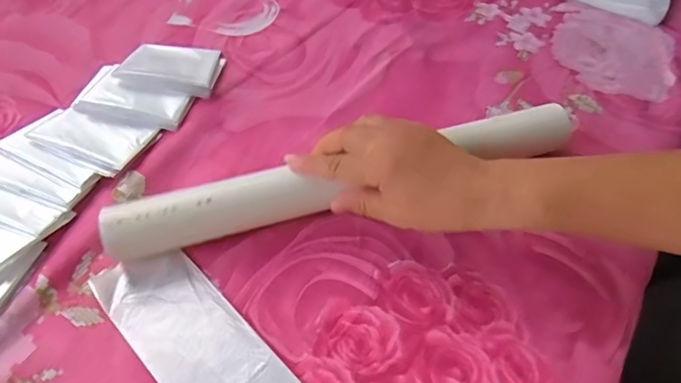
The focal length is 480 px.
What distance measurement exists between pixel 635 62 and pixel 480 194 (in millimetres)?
292

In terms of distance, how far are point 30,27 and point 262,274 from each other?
374 millimetres

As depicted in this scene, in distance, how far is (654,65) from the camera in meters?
0.473

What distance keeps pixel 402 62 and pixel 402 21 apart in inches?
2.36

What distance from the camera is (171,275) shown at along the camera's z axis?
1.114 ft

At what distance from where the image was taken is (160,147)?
402 mm

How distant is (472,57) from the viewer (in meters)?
0.477

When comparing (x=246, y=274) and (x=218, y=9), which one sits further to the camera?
(x=218, y=9)

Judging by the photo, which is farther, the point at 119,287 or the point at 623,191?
the point at 119,287

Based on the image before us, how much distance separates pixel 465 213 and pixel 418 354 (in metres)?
0.097

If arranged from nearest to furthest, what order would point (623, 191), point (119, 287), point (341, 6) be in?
point (623, 191), point (119, 287), point (341, 6)

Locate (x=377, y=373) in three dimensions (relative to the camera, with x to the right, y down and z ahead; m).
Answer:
(0.023, 0.116, 0.306)

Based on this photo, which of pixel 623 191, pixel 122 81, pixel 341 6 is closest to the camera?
pixel 623 191

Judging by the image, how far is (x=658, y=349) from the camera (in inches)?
30.03

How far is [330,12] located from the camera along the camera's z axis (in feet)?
1.651

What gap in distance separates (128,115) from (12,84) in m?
0.131

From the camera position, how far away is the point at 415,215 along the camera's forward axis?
326mm

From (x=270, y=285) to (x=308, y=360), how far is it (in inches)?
2.32

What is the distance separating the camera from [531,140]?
389 mm

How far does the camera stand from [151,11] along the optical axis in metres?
0.509

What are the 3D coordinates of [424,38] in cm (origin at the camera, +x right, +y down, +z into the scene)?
(8.6, -15.6, 48.9)

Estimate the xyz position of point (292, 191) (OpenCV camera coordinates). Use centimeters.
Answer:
(-3.4, 0.0, 34.5)

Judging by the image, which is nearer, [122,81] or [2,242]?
[2,242]
